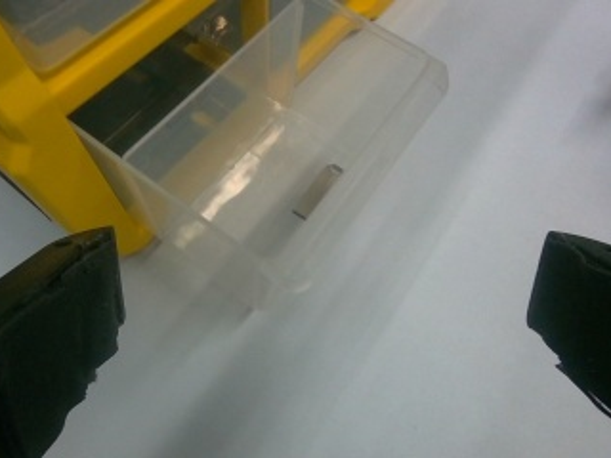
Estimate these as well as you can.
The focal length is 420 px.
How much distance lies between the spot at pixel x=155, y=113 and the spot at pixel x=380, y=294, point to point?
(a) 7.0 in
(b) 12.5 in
(a) 7.0 in
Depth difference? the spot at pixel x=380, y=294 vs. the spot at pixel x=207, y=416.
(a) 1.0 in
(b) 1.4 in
(b) 1.4 in
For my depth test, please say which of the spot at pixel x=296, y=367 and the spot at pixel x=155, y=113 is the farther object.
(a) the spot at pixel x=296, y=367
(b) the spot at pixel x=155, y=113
(b) the spot at pixel x=155, y=113
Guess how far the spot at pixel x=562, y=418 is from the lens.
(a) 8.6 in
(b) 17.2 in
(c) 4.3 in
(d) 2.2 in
(a) 8.6 in
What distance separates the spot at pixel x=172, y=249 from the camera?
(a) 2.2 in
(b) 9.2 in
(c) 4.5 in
(b) 9.2 in
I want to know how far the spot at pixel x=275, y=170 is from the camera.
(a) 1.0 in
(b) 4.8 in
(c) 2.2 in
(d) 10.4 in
(d) 10.4 in
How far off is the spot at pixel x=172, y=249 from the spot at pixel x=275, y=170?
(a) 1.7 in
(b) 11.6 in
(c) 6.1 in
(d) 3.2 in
(d) 3.2 in
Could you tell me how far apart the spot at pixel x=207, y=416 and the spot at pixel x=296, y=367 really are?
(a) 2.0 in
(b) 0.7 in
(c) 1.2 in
(a) 2.0 in
